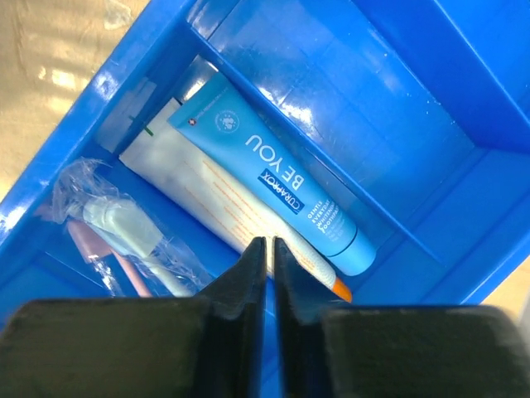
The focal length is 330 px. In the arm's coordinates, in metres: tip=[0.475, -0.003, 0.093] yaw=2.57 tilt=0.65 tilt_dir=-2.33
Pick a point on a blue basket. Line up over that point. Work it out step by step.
Blue basket: at (398, 99)
Where the gripper would land: (258, 216)
Gap right in the image ≈ 0.092 m
Gap up in the image ≈ 0.069 m
Image right, in the arm's axes = (cos(yaw), sin(yaw)) = (cos(2.57), sin(2.57)) = (-0.841, 0.541)
Image up, in the arm's axes = (-sin(yaw), cos(yaw)) = (-0.541, -0.841)
Move = gap right × image right + gap up × image up = 0.092 × (-0.841, 0.541) + 0.069 × (-0.541, -0.841) = (-0.115, -0.008) m
Goal = tip + move = (0.475, -0.003) + (-0.115, -0.008) = (0.360, -0.011) m
Length of the move = √((-0.115)² + (-0.008)²) = 0.115 m
Already lined up (within 0.02 m)? 0.115 ≥ 0.02, so no
